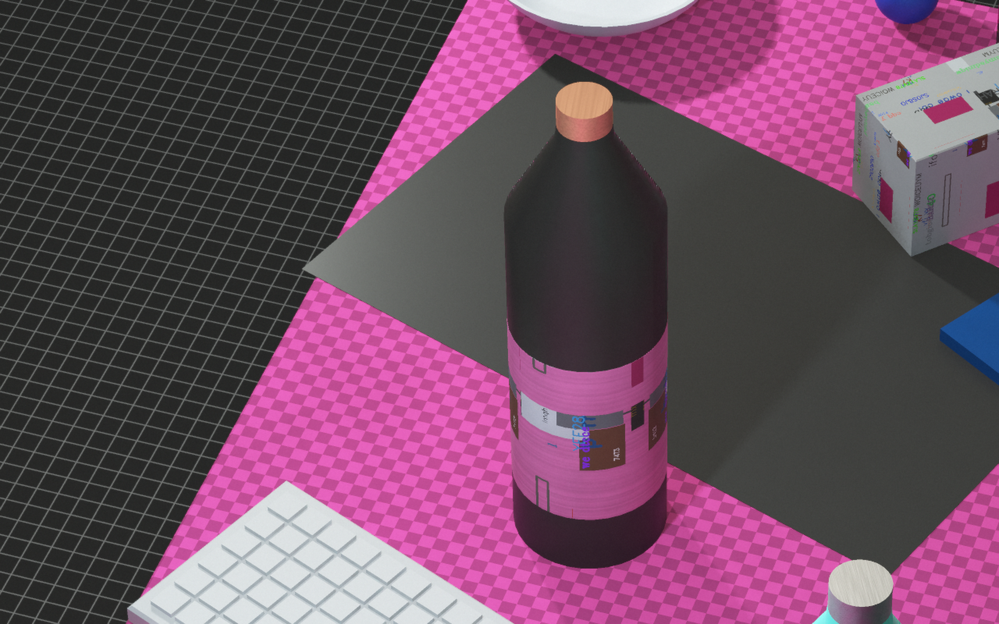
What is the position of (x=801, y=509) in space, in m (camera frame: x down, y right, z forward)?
(0.113, 0.173, 2.506)

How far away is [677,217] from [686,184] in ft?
0.101

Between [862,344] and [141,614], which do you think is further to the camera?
[862,344]

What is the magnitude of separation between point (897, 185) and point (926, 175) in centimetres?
2.7

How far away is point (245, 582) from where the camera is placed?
2.453m

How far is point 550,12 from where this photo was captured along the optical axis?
2.830 meters

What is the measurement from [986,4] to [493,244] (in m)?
1.677

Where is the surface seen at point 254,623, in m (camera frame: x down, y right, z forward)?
(0.173, -0.136, 2.434)

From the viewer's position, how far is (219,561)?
8.086 feet

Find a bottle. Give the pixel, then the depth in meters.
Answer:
(587, 342), 2.356 meters

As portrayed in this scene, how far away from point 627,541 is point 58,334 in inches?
61.51

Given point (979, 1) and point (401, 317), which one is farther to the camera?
point (979, 1)

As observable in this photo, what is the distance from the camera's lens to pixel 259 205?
4.075 meters

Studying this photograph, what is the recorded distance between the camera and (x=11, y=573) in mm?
3741

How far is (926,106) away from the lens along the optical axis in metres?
2.640

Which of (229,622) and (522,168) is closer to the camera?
(229,622)

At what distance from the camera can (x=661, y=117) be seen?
9.049ft

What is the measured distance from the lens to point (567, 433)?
240.5 cm
